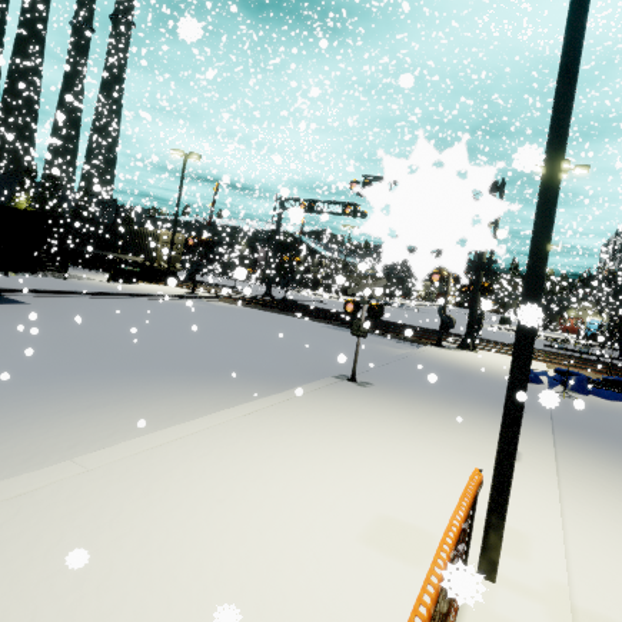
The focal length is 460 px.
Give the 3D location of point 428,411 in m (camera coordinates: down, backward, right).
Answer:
(2.23, -10.57, 2.67)

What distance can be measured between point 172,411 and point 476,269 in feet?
62.2

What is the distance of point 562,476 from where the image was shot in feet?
26.9

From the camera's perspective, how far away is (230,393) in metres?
10.4

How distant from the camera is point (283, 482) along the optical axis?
5967 mm

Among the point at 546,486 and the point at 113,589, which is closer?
the point at 113,589

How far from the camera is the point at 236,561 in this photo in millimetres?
4296

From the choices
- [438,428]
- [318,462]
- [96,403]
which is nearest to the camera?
[318,462]

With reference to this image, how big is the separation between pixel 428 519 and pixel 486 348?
22545 mm

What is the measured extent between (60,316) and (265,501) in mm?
13916

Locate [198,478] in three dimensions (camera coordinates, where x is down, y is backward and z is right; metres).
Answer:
(2.00, -5.73, -1.36)

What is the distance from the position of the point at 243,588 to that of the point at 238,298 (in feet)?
94.2

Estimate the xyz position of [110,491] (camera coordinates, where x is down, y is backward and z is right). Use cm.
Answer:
(192, -513, -216)

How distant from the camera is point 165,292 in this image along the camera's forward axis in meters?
29.0

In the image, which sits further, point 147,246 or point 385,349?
point 147,246

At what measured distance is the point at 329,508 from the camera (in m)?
5.53

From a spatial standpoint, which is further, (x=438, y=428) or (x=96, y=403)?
(x=438, y=428)

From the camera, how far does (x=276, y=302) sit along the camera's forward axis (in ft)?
118

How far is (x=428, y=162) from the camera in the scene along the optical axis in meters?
0.40

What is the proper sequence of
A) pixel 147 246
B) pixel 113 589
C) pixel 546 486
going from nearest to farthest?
pixel 113 589
pixel 546 486
pixel 147 246

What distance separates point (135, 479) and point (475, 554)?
385 cm

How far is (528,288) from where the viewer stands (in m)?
4.41

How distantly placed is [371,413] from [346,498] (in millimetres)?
3881
